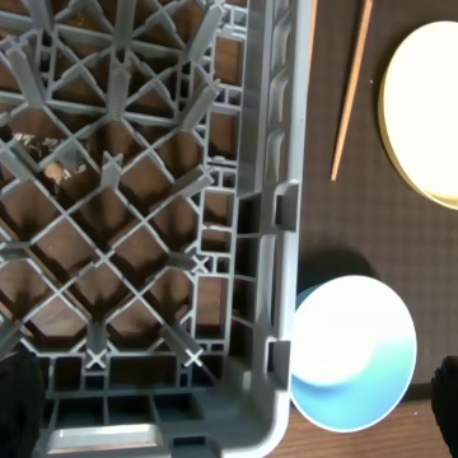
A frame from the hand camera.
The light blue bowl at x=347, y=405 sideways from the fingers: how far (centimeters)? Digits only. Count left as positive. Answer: -8.9
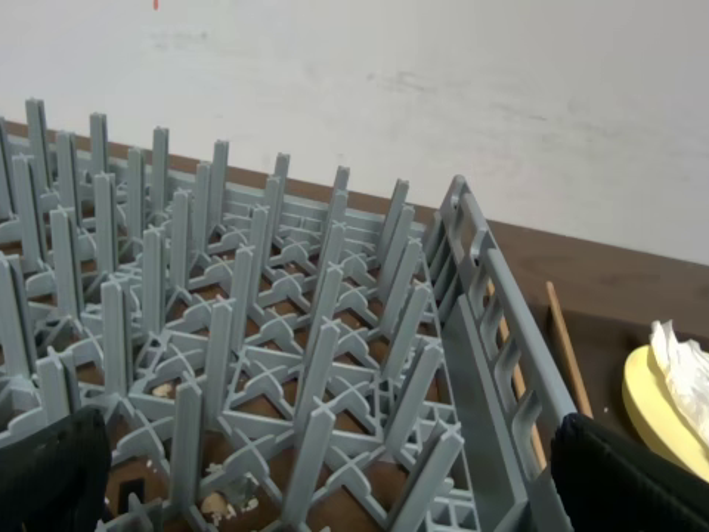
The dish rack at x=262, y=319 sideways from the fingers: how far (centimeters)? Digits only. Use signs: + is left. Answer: 5.1
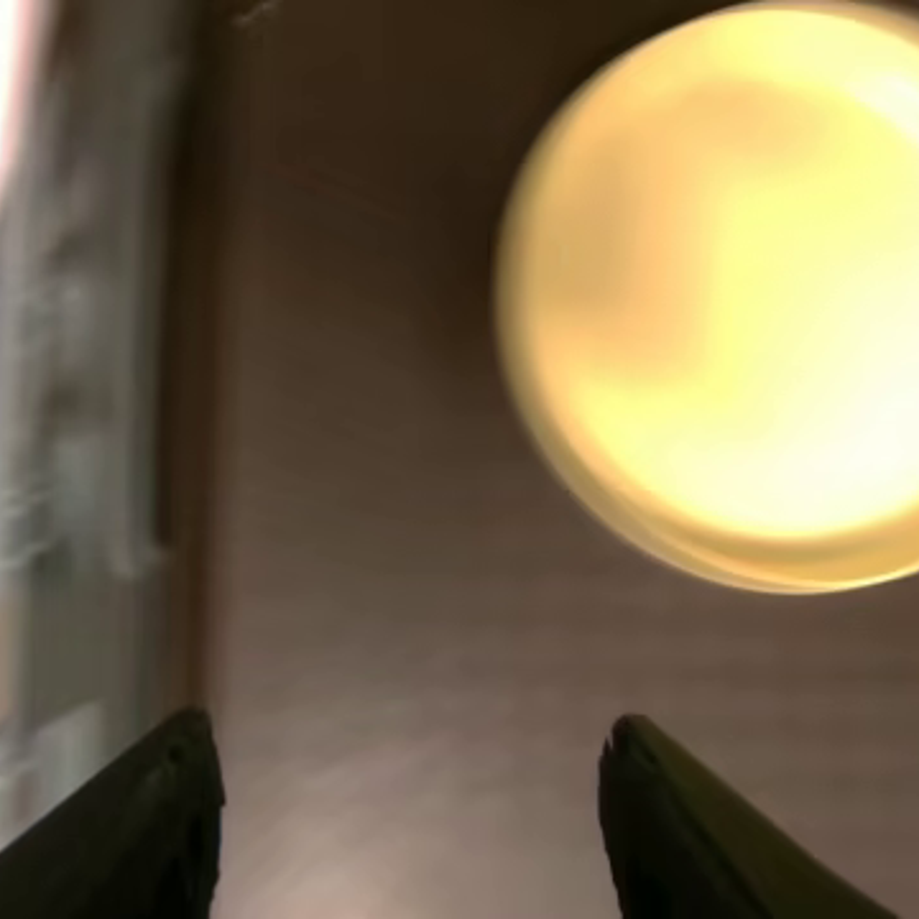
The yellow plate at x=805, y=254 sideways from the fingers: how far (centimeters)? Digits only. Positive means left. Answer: -13.0
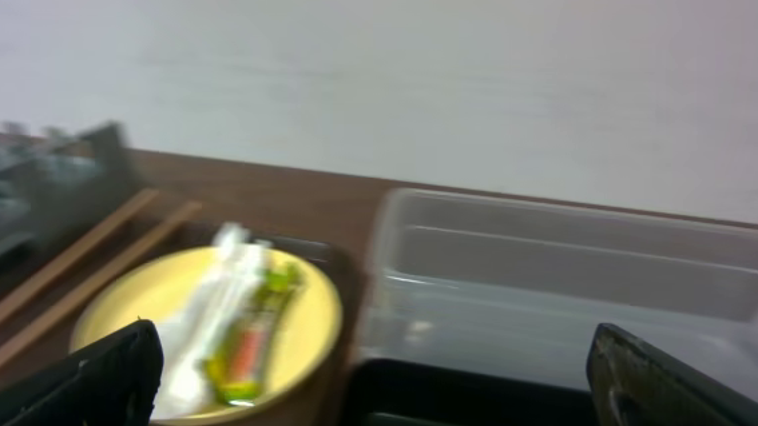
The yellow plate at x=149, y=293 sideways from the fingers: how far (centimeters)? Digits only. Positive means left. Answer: 18.8
